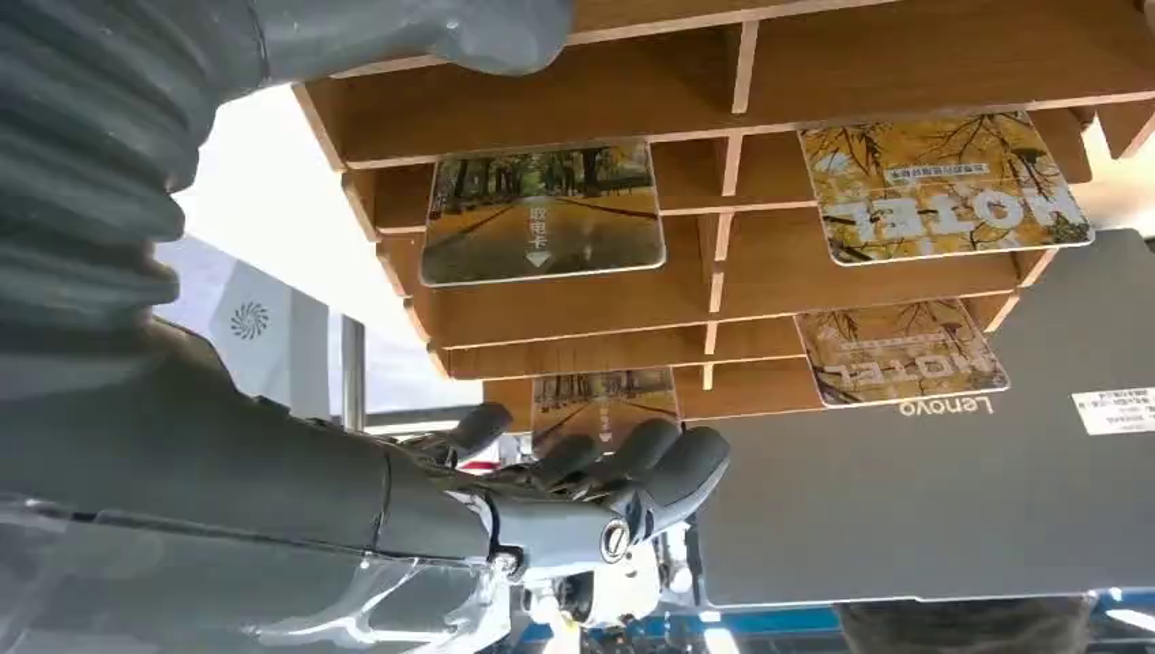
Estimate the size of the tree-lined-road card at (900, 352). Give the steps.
True size ≈ 5.5 cm
Edges: (809, 362), (987, 343)
Apparent size = √((987 − 809)² + (362 − 343)²) = 179 px
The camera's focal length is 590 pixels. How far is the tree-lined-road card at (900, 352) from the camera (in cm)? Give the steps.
Depth = focal length × true size ÷ apparent size = 590 × 5.5 ÷ 179 = 18.1 cm
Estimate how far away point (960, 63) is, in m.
0.146
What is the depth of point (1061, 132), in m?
0.166
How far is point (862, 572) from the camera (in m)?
0.378
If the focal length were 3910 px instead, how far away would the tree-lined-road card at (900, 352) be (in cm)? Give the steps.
Depth = focal length × true size ÷ apparent size = 3910 × 5.5 ÷ 179 = 120.1 cm
